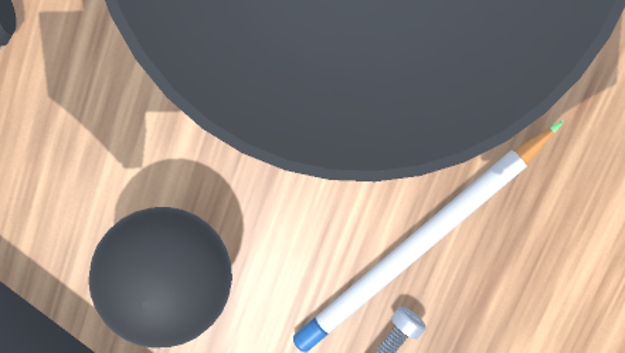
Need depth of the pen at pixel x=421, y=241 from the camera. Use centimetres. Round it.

~23 cm

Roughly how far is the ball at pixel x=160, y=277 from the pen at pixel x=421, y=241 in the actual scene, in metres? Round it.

~0.08 m

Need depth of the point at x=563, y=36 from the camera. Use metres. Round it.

~0.19 m

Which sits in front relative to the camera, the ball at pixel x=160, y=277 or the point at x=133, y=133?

The ball at pixel x=160, y=277

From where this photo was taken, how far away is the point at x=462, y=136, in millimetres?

~194 mm

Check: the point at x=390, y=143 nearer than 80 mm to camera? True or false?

False

